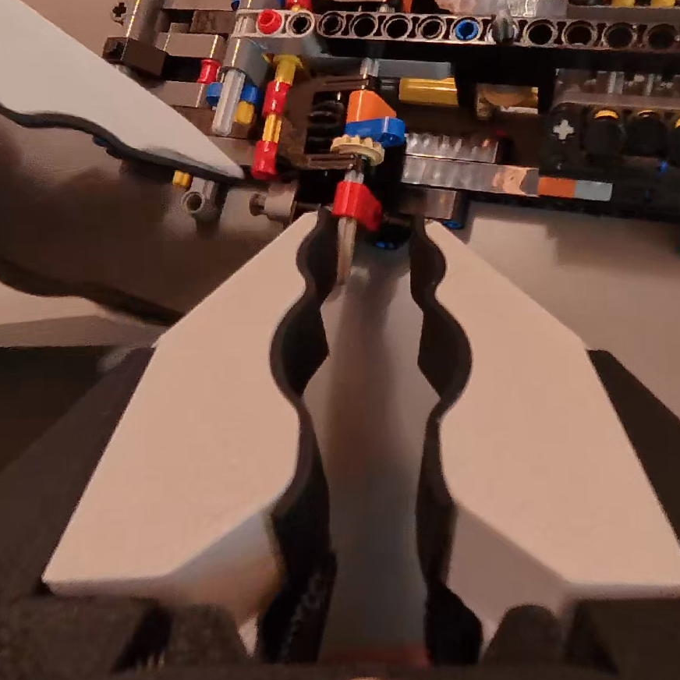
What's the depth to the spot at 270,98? It's about 15.4 centimeters away.
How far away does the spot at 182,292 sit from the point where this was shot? Maybe 18.0 centimeters.
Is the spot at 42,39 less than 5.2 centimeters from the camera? no
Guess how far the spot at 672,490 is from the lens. 7.3 centimeters or so.
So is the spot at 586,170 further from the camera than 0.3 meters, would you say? no
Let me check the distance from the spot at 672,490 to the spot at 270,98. roughly 12.6 centimeters
